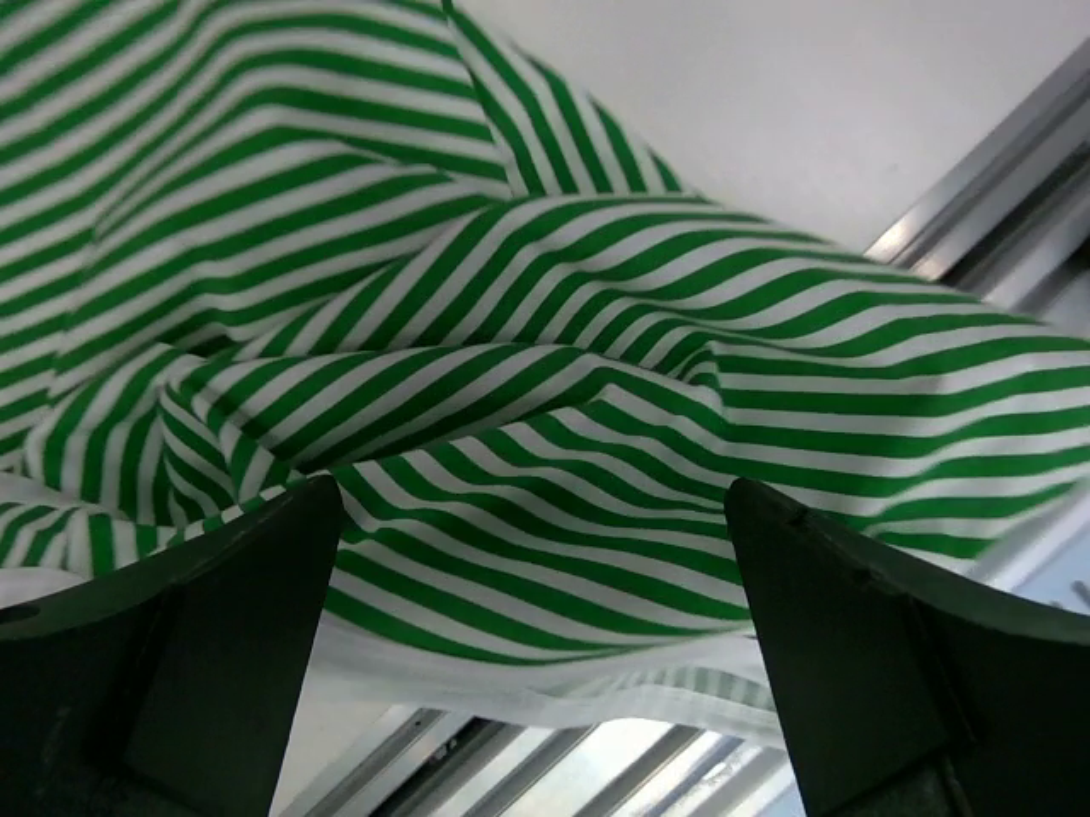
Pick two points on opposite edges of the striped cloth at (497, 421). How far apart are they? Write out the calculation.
True span: about 17.3 cm
Edges: (433, 670), (582, 92)
Span in the image = sqrt((582 - 433)^2 + (670 - 92)^2) = 597 px
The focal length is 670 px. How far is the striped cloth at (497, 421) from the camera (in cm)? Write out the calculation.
Distance from the camera = focal length * true span / span in the image = 670 * 17.3 / 597 = 19.4 cm
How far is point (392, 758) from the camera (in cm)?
23.8
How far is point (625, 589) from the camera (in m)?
0.18
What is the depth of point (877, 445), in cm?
17.6
